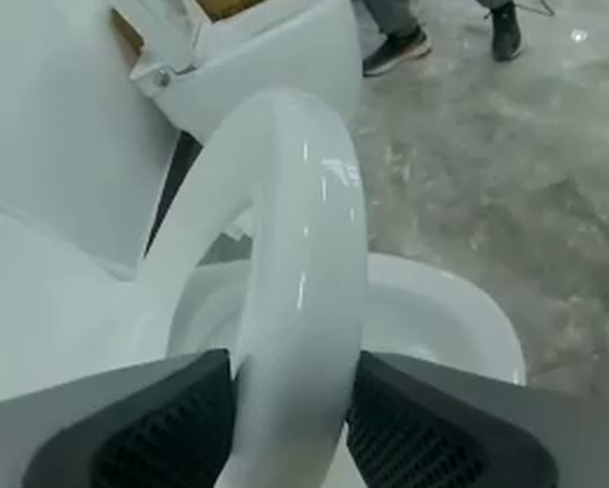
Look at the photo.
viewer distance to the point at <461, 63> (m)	1.067
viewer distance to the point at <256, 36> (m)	0.814
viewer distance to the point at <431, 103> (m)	1.026
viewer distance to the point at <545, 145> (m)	0.802
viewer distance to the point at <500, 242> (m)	0.741
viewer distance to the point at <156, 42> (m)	0.760
